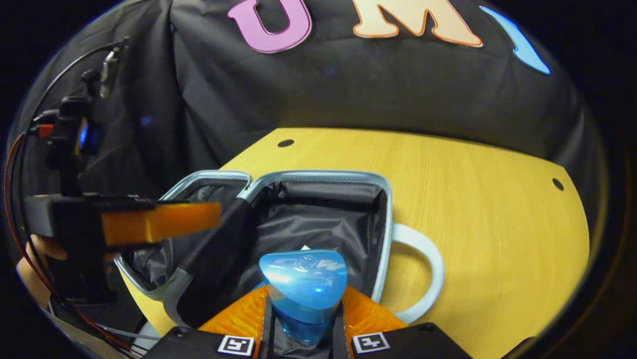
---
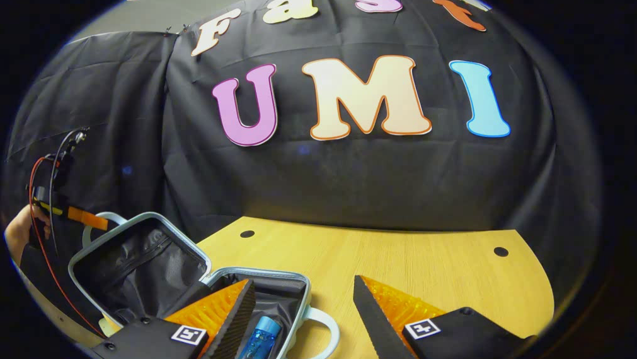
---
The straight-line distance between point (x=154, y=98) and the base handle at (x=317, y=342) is 49 inches.
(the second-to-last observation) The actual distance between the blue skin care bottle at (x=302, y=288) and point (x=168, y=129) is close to 36 inches.
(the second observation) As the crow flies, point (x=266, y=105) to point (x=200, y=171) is 18 inches.
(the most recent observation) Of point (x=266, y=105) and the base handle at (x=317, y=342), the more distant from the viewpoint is point (x=266, y=105).
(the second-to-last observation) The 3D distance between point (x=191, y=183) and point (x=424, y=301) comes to 20 inches.
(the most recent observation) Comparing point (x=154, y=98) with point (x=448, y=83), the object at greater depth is point (x=154, y=98).
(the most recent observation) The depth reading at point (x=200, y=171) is 31 inches.
